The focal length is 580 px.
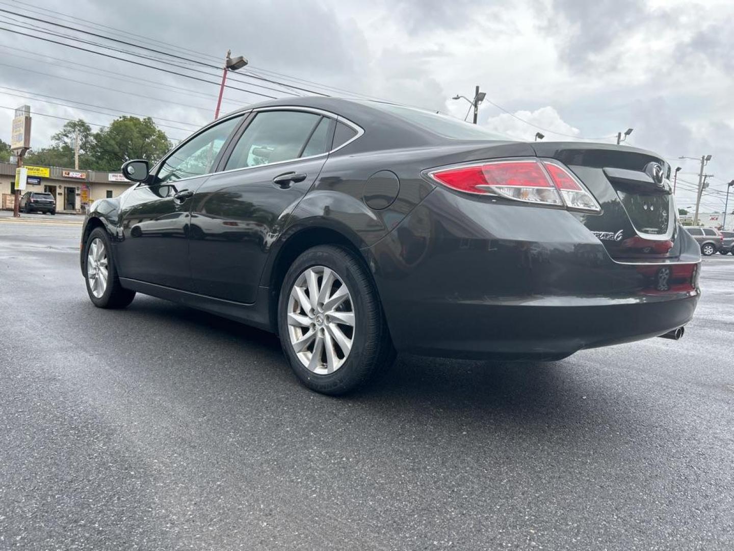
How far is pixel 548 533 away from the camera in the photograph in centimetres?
173

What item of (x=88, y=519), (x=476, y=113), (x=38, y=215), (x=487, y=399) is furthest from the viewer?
(x=38, y=215)

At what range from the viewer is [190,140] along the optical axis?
4.30 meters

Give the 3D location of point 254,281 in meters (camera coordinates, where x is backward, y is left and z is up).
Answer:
(-3.21, 0.62, -0.03)

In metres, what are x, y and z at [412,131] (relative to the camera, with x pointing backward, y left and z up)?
(-2.80, -0.22, 0.69)

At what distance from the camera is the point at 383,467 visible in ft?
6.97

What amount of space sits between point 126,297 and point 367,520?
383cm

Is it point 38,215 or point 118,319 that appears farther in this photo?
point 38,215

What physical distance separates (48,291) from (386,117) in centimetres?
452

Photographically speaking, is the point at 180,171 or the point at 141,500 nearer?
the point at 141,500

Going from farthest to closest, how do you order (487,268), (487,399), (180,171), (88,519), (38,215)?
(38,215) → (180,171) → (487,399) → (487,268) → (88,519)

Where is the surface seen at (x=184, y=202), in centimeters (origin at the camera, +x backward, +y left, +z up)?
(-388, 121, 49)

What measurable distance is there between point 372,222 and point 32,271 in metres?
6.73

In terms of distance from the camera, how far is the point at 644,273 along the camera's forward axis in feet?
8.04

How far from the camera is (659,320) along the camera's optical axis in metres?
2.52

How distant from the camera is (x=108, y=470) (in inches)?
79.2

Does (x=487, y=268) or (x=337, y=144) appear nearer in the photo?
(x=487, y=268)

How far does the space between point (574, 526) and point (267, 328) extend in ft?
6.29

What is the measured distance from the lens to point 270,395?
2.85 m

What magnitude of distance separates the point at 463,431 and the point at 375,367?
482 mm

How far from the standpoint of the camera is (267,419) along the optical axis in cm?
253

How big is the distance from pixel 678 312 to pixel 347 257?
1.53 metres

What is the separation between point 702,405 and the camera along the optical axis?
3021 millimetres
